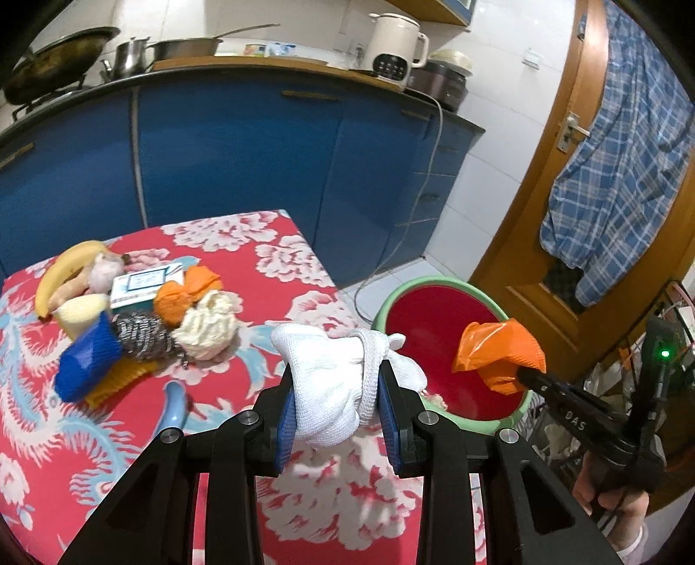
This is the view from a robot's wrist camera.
What's farther from the viewpoint: the surface at column 432, row 200 or the surface at column 444, row 128?
the surface at column 432, row 200
Next, the distance between the surface at column 444, row 128 and the surface at column 341, row 343.
1.023m
I need to know: is the surface at column 300, row 116 over 1m from the camera? Reply YES or NO.
NO
Which one is closer up, the surface at column 120, row 254 or the surface at column 405, row 277?
the surface at column 120, row 254
What distance separates the surface at column 472, row 84 from the camera?
0.828m
